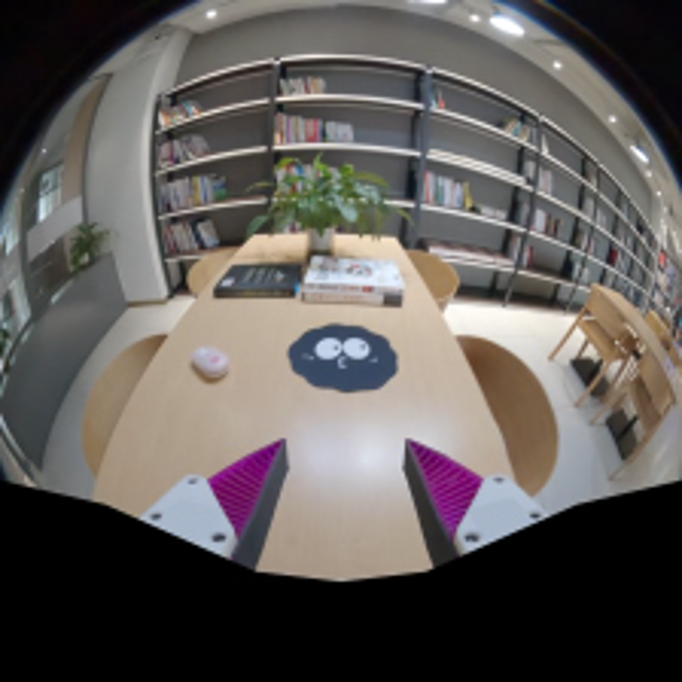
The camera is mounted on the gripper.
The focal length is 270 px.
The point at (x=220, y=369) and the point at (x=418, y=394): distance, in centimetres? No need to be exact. It comes to 37 cm.
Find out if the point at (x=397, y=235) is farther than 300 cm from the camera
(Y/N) N
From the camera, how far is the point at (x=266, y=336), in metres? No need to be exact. About 0.58 m.
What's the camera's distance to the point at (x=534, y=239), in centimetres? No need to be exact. Around 213 cm.
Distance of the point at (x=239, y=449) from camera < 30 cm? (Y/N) N
